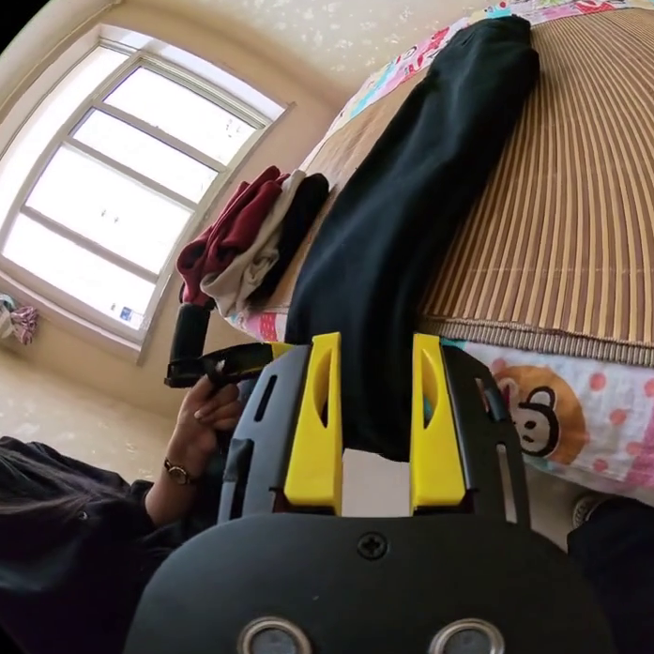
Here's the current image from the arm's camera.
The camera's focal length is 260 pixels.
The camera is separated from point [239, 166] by 149.3 cm.
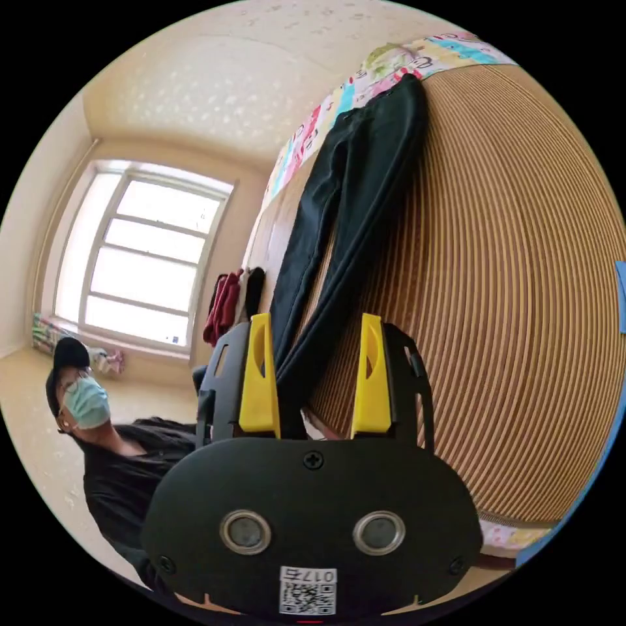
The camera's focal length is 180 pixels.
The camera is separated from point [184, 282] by 160.4 cm.
